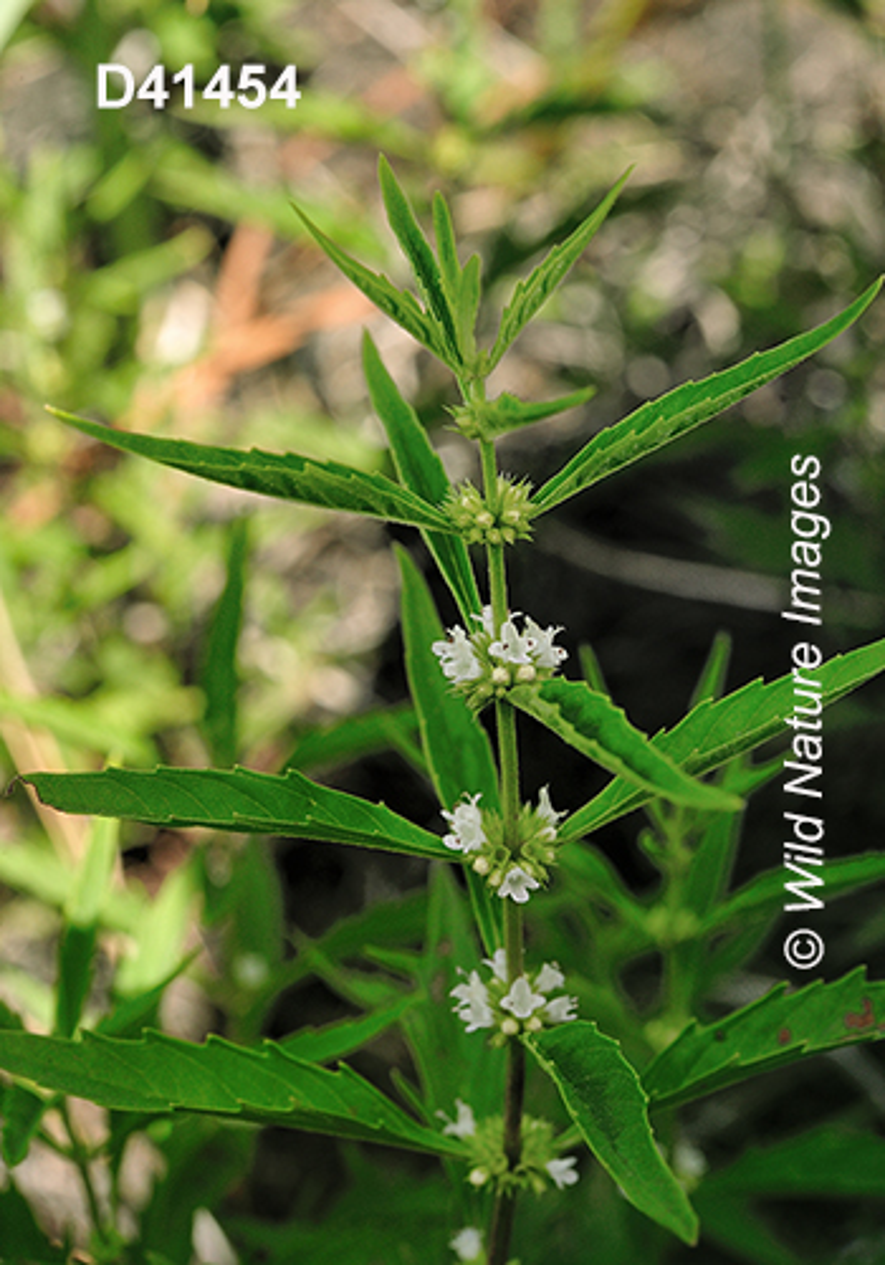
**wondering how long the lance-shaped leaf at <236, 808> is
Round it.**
6 centimetres

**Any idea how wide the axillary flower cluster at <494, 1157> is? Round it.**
2 centimetres

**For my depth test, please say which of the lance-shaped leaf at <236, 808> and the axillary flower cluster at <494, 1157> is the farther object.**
The axillary flower cluster

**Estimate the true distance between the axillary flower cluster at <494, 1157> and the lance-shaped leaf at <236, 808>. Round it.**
8 centimetres

